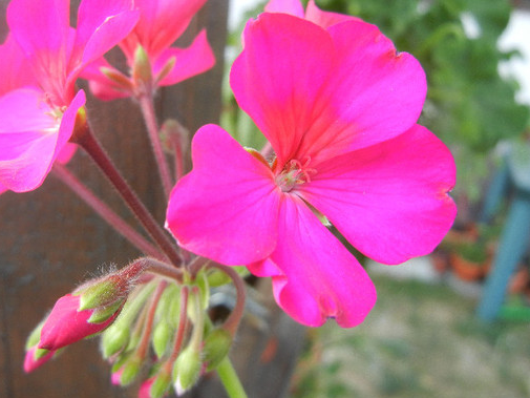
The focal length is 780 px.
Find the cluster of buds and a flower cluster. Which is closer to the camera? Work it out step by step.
Cluster of buds: pixel (144, 325), depth: about 15.4 cm
Flower cluster: pixel (227, 183), depth: about 11.8 cm
Comparison: 11.8 < 15.4
Closer: flower cluster
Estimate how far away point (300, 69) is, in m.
0.12
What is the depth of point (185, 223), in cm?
11.3
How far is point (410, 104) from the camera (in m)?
0.12
